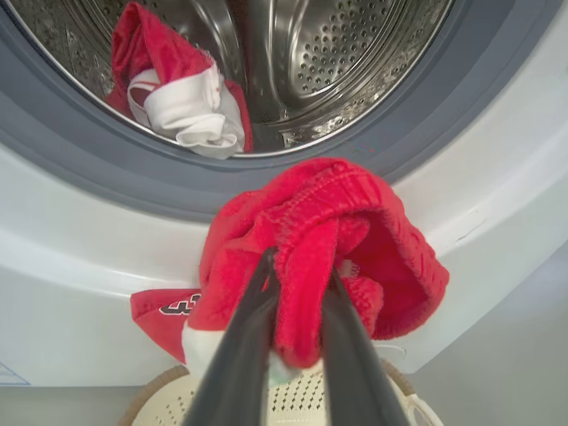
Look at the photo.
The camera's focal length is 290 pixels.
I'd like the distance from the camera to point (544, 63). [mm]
173 mm
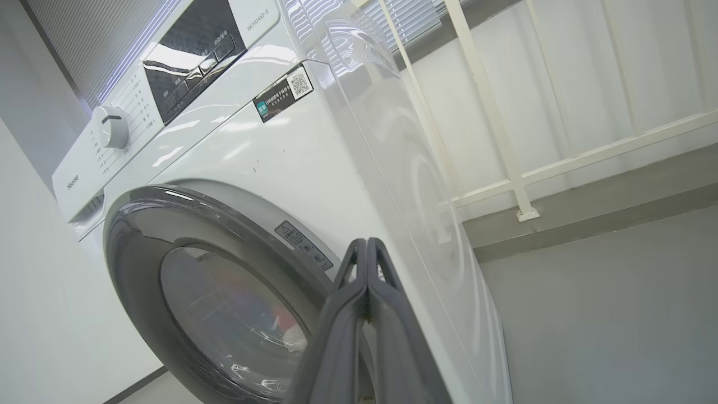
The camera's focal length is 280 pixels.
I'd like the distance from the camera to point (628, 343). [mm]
567 mm
